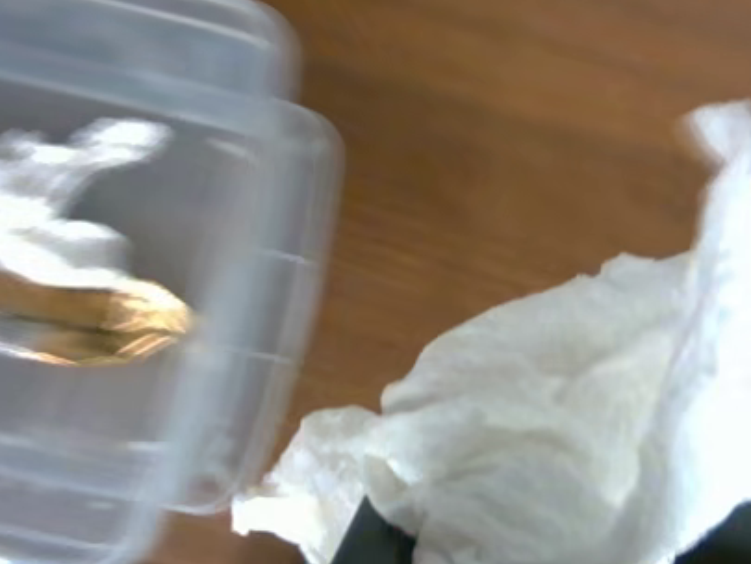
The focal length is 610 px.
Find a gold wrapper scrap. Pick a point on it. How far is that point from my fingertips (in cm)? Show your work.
Where the fingertips would meet: at (419, 485), depth: about 9.5 cm
Gold wrapper scrap: at (54, 325), depth: about 25.4 cm
Forward = object depth - fingertip depth = 25.4 - 9.5 = 15.9 cm
Right of the fingertips: about -15.7 cm
Down from the fingertips: about -1.1 cm
Straight-line distance = sqrt(forward^2 + right^2 + down^2) = sqrt(15.9^2 + (-15.7)^2 + (-1.1)^2) = 22.4 cm
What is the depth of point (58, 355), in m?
0.258
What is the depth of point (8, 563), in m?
0.258
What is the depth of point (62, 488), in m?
0.262
